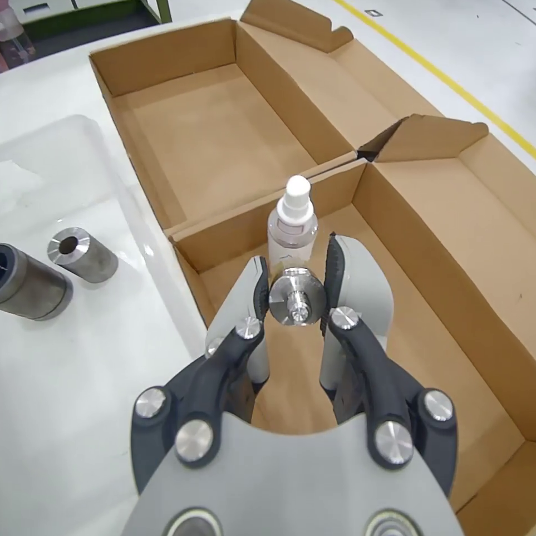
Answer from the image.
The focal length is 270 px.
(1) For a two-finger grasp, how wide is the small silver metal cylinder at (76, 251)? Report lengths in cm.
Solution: About 3.8 cm.
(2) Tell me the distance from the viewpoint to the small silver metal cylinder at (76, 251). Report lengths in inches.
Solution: About 9.2 in.
